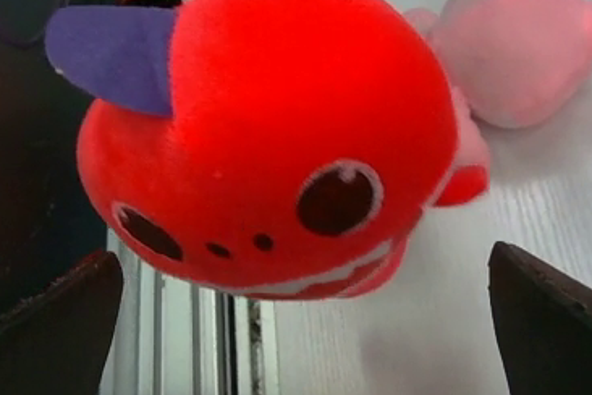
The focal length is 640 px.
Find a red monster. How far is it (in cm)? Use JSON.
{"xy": [269, 140], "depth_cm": 14.8}
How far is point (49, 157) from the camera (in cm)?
54.7
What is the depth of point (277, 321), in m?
0.428
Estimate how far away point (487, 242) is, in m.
0.411
